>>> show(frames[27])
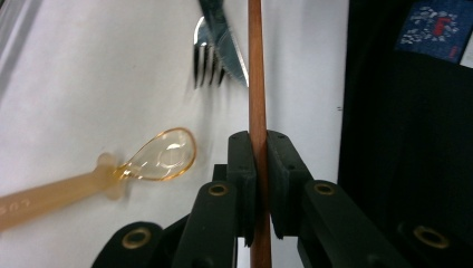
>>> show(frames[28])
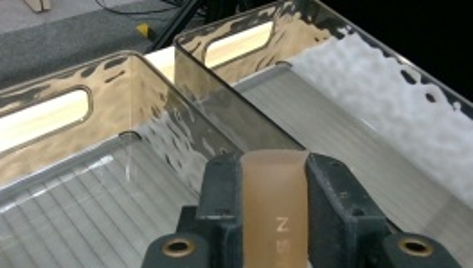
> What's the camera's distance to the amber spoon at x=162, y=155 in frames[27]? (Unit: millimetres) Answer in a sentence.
The depth of the amber spoon at x=162, y=155 in frames[27] is 146 mm.
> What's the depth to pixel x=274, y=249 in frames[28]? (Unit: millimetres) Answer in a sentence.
Measured from the camera, pixel x=274, y=249 in frames[28] is 89 mm away.
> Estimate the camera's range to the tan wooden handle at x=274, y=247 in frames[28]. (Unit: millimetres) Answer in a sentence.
The distance between the lens and the tan wooden handle at x=274, y=247 in frames[28] is 89 mm.
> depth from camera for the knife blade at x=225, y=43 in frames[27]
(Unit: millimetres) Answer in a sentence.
From the lens, the knife blade at x=225, y=43 in frames[27] is about 155 mm away.
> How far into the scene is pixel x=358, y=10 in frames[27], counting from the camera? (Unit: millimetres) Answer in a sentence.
Looking through the camera, pixel x=358, y=10 in frames[27] is about 215 mm away.
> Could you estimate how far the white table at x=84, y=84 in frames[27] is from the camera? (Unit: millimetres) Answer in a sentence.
The camera is separated from the white table at x=84, y=84 in frames[27] by 157 mm.
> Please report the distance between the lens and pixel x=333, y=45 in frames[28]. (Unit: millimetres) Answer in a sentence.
The distance between the camera and pixel x=333, y=45 in frames[28] comes out to 365 mm.
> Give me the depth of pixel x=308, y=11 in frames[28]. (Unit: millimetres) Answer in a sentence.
In camera coordinates, pixel x=308, y=11 in frames[28] has a depth of 369 mm.
